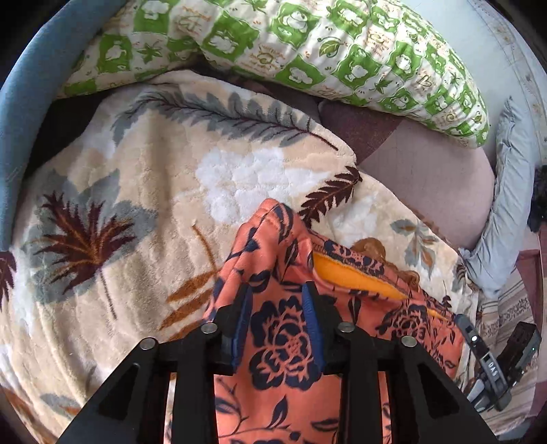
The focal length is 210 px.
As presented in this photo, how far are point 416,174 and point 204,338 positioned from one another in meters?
0.413

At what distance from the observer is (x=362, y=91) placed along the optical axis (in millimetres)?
184

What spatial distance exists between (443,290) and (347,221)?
327 millimetres

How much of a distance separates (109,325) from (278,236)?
155 millimetres

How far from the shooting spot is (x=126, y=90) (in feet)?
0.530

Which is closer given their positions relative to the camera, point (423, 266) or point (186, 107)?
point (186, 107)

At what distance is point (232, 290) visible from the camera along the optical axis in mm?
131

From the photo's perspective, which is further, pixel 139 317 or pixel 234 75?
pixel 234 75

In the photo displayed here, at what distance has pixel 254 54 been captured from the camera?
0.146 m

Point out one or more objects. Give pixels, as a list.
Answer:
- orange floral garment (291,392)

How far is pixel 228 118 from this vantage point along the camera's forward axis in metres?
0.211

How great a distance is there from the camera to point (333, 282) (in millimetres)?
188

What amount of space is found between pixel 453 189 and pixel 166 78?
528 millimetres

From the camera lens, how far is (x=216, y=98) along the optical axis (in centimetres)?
18.6

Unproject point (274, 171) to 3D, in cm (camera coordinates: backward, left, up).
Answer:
(-22.6, 0.0, 6.6)

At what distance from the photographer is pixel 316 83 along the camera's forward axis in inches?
7.12

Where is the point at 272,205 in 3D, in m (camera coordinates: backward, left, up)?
(-0.162, 0.002, 0.020)
